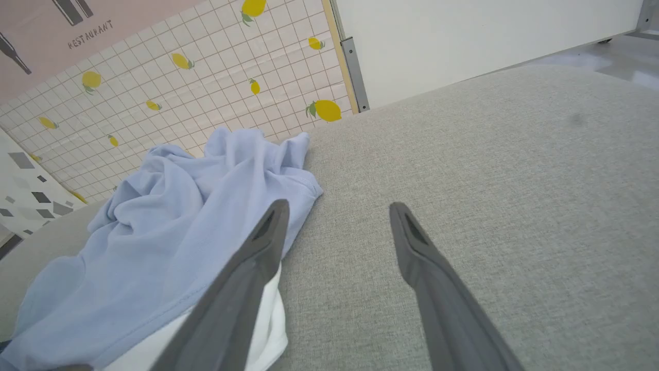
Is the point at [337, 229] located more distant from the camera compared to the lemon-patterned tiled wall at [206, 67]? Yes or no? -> no
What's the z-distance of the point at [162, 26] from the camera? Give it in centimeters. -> 71.7 centimeters
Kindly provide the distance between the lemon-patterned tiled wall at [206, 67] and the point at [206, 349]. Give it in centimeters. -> 91.1 centimeters
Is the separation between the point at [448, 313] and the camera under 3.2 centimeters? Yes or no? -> no
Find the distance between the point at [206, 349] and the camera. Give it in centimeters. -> 5.5 centimeters
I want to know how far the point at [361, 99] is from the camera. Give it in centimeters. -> 101.8 centimeters
